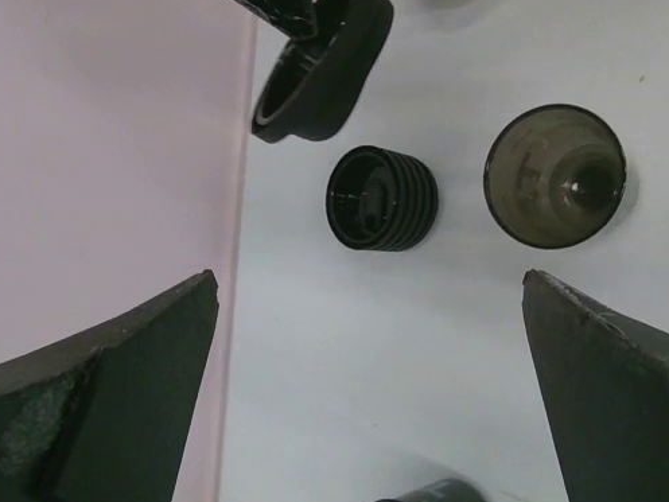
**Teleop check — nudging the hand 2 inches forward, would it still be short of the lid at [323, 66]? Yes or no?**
Yes

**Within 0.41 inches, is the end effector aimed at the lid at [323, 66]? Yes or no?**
No

